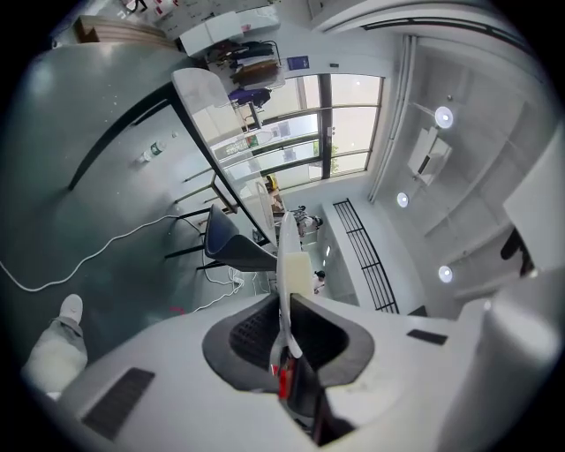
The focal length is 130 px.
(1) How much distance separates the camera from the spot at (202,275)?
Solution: 1.143 meters
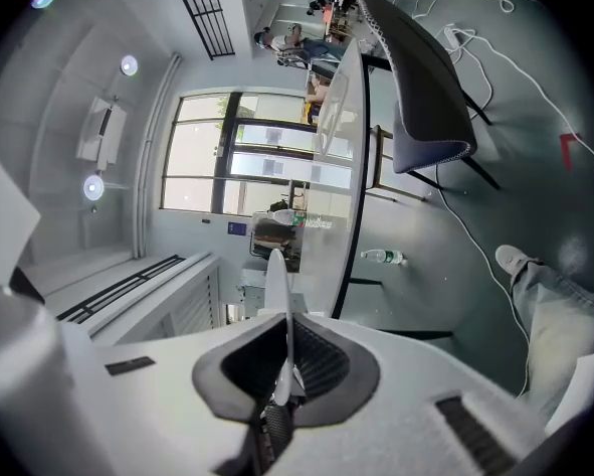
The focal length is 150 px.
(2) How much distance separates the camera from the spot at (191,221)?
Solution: 3.570 meters
